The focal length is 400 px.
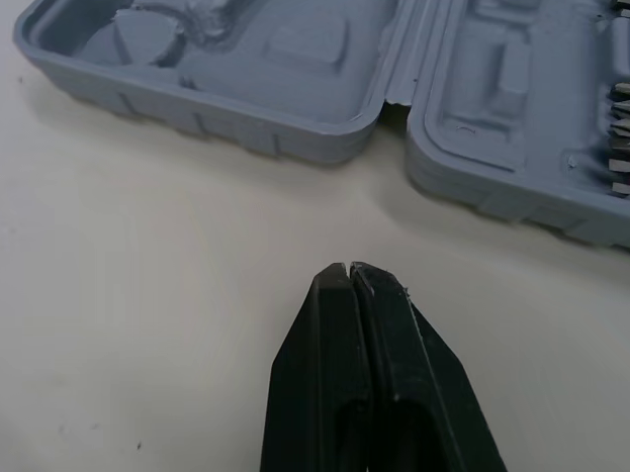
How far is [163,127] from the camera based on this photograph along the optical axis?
141 mm

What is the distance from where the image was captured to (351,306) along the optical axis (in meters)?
0.073

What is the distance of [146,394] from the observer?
0.103 meters

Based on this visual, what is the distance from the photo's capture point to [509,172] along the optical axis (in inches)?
4.28

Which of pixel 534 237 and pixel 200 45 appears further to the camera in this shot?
pixel 200 45

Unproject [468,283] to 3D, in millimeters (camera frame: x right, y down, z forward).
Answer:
(45, 14, 116)

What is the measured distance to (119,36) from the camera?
0.472ft

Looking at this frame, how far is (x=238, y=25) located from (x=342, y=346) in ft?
0.450

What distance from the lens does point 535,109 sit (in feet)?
0.428

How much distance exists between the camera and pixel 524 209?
0.115 m

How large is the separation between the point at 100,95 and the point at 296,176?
71 millimetres

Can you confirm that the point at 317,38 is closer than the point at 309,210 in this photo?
No

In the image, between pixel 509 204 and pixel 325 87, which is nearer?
pixel 509 204

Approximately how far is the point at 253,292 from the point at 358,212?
1.61 inches

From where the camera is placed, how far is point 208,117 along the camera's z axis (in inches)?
4.86

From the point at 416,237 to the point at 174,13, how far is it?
123mm

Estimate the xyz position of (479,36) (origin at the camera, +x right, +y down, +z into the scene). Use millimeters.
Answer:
(59, -71, 141)

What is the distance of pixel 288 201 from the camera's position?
0.128m

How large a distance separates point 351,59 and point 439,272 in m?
0.085

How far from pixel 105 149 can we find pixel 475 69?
0.130m

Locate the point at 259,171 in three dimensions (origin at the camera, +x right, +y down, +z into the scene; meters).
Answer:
(-0.018, -0.021, 0.133)
